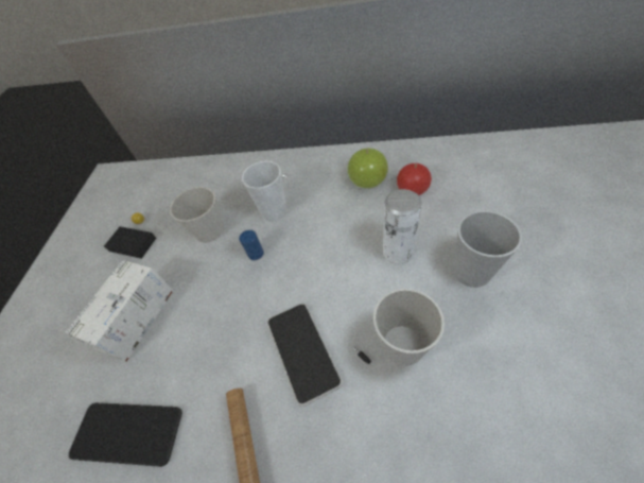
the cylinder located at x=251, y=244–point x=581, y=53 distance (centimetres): 84.0
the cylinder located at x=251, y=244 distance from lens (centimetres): 59.0
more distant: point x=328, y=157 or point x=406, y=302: point x=328, y=157
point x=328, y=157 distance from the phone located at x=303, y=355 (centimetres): 46.1
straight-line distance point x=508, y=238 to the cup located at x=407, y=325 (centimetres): 19.4
